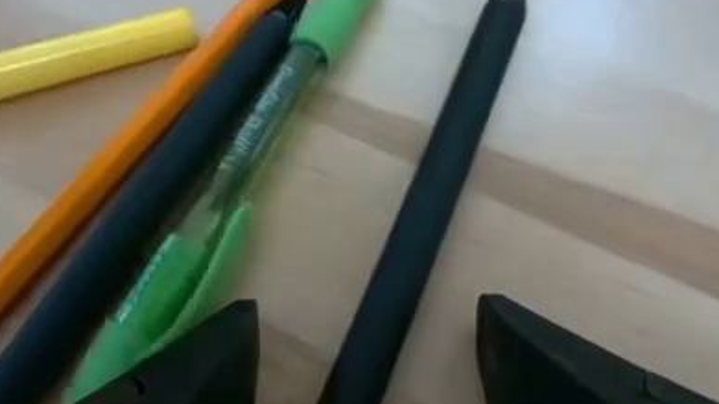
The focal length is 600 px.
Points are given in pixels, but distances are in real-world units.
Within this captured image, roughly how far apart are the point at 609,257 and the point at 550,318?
0.059 feet

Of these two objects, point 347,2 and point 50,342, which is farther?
point 347,2

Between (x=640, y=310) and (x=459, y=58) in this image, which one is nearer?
(x=640, y=310)

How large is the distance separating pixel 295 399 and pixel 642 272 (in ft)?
0.23

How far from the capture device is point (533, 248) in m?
0.12

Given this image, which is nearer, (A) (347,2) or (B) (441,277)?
(B) (441,277)

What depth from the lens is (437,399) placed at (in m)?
0.11

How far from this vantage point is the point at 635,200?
12.5 centimetres

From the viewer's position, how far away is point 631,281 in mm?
117

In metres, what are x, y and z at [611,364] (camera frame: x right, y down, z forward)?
(0.032, 0.021, 0.079)

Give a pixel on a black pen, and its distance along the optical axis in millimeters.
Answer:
(413,237), 113 millimeters

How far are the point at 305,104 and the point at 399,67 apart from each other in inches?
0.93

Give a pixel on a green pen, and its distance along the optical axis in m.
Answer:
(275, 126), 0.124 m

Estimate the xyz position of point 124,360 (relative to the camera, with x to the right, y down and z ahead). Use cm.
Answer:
(-4.1, 2.8, 10.0)

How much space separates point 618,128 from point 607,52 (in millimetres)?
21

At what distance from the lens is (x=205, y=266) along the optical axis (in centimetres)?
11.1

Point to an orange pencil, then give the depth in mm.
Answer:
(109, 181), 119 mm

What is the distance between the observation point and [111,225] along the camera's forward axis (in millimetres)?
112

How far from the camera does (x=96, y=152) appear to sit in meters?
0.13

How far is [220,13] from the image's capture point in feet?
0.48
